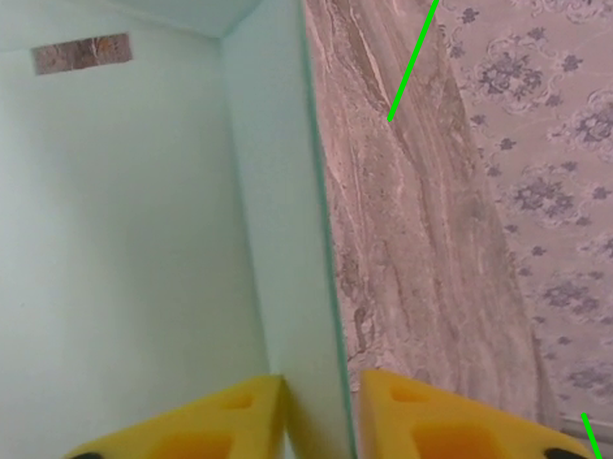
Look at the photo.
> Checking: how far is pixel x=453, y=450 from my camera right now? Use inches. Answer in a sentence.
From the lens, pixel x=453, y=450 is about 2.9 inches away.
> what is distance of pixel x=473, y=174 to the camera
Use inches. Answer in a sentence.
From the viewpoint of this photo, pixel x=473, y=174 is 16.5 inches away.
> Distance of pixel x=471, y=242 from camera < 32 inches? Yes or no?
Yes.
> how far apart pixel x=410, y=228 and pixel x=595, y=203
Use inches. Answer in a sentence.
The vector from pixel x=410, y=228 to pixel x=595, y=203 has a length of 7.9 inches.
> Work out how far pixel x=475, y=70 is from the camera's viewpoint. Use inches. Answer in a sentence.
From the lens, pixel x=475, y=70 is about 16.6 inches away.
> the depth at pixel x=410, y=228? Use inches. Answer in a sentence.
The estimated depth of pixel x=410, y=228 from the camera is 13.4 inches.
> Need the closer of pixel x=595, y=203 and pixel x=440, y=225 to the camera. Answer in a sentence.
Comparing pixel x=595, y=203 with pixel x=440, y=225, the nearer to the camera is pixel x=440, y=225.
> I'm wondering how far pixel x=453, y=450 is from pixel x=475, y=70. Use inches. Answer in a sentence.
The straight-line distance between pixel x=475, y=70 and pixel x=453, y=450 is 15.9 inches.
